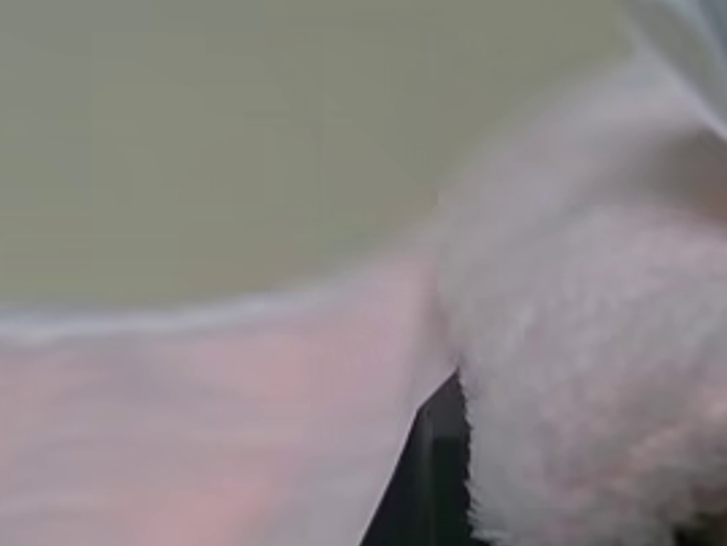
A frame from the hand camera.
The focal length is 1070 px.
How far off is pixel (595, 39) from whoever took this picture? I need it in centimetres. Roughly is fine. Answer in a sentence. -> The distance from the camera to pixel (595, 39) is 29 cm.
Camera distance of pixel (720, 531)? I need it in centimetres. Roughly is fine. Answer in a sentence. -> From where the picture was taken, pixel (720, 531) is about 10 cm away.
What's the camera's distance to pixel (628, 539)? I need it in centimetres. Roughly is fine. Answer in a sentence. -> The camera is separated from pixel (628, 539) by 9 cm.
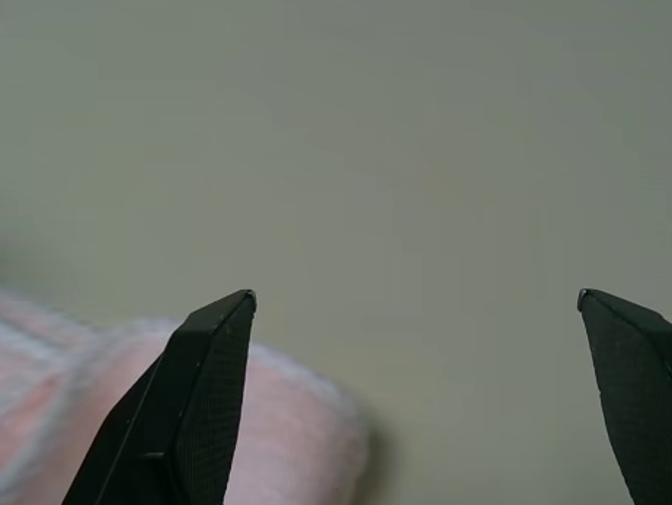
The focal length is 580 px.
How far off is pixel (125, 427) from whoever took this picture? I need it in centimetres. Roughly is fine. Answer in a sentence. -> The distance from the camera to pixel (125, 427) is 9 cm.
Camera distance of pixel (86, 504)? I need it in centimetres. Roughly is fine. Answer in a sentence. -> From where the picture was taken, pixel (86, 504) is about 7 cm away.
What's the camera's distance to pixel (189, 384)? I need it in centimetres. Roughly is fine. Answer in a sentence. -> The camera is separated from pixel (189, 384) by 9 cm.
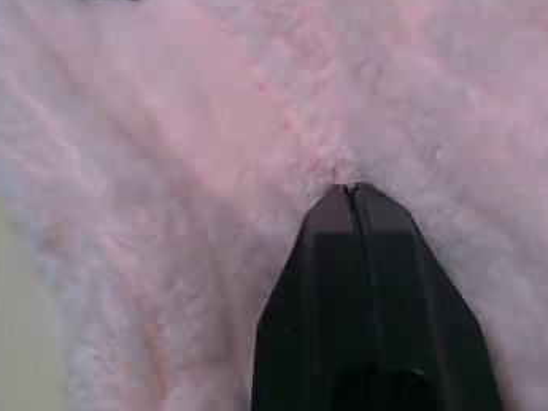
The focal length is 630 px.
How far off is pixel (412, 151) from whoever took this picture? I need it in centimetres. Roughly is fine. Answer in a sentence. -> The distance from the camera to pixel (412, 151) is 12 cm.
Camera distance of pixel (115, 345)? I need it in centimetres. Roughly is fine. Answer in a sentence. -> From where the picture was taken, pixel (115, 345) is about 12 cm away.
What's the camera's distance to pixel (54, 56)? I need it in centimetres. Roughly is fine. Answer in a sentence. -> The camera is separated from pixel (54, 56) by 14 cm.
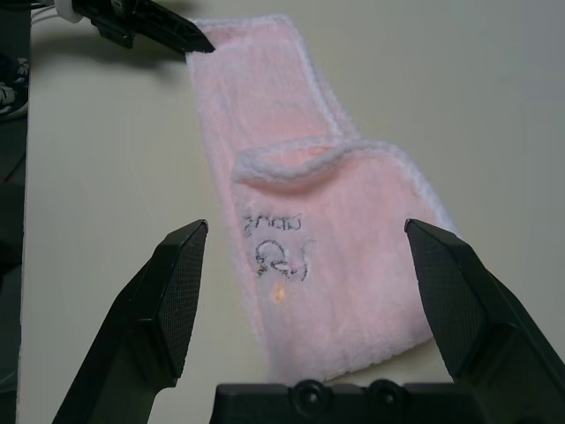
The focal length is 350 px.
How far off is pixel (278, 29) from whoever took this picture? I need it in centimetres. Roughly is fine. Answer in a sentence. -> The distance from the camera to pixel (278, 29) is 35 cm.
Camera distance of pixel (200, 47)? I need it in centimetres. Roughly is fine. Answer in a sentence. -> From where the picture was taken, pixel (200, 47) is about 34 cm away.
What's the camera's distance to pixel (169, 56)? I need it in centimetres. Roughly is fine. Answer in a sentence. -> The camera is separated from pixel (169, 56) by 35 cm.
